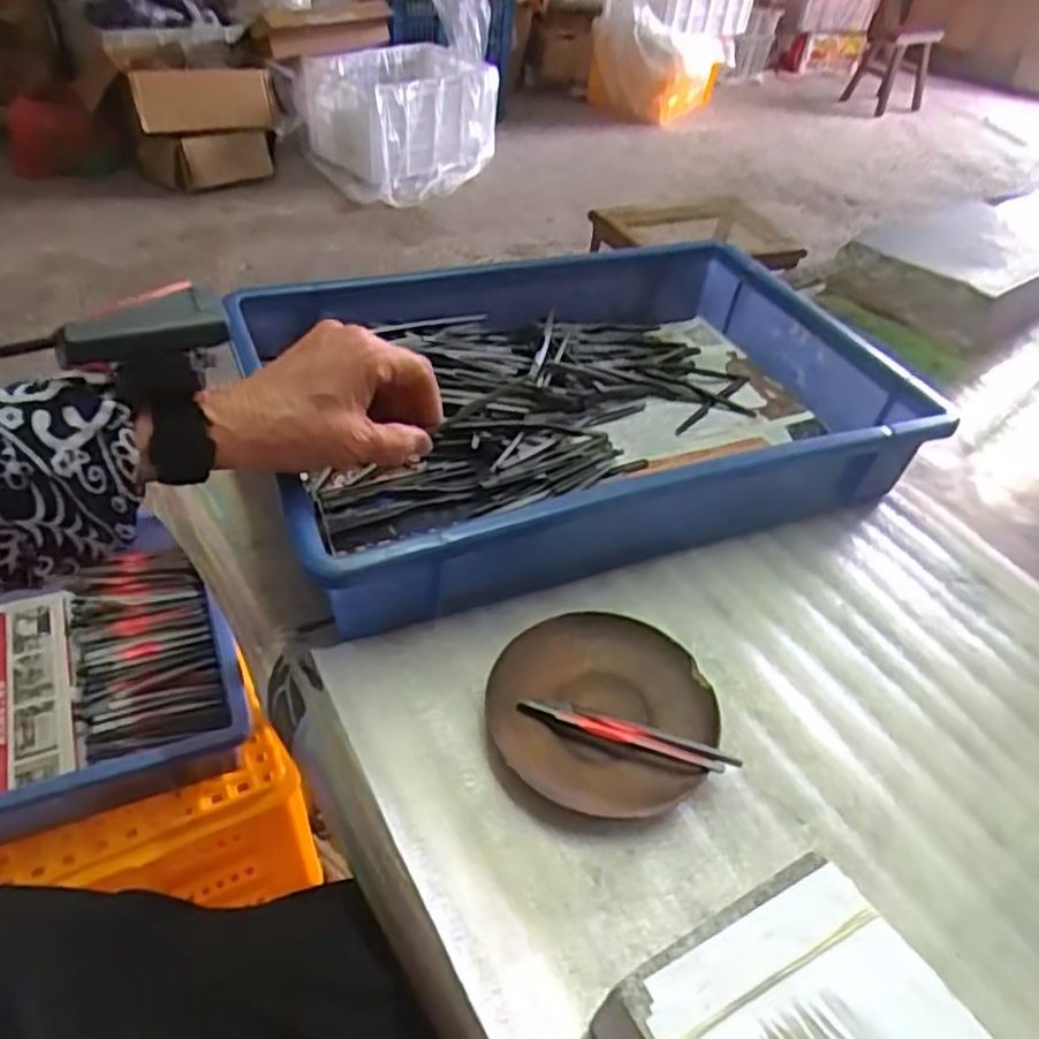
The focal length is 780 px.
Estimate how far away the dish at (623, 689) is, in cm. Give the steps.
Edge pixels: (484, 715), (720, 715)
Real size ≈ 12.2 cm
Size in pixels = 720 − 484 = 236 px
Distance from the camera = focal length × real size / size in pixels = 780 × 12.2 / 236 = 40.3 cm
